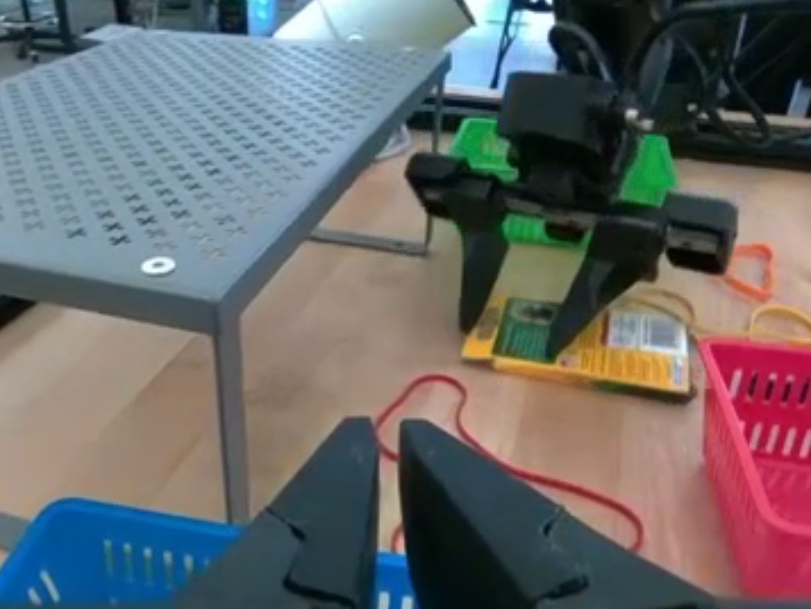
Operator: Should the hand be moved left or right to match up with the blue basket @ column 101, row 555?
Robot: Left
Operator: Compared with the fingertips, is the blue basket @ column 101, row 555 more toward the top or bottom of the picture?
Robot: Bottom
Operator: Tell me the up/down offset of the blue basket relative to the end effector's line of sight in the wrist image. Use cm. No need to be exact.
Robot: Down by 10 centimeters
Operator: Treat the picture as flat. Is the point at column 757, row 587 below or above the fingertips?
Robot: Below
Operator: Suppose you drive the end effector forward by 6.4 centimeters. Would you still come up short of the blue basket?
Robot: Yep
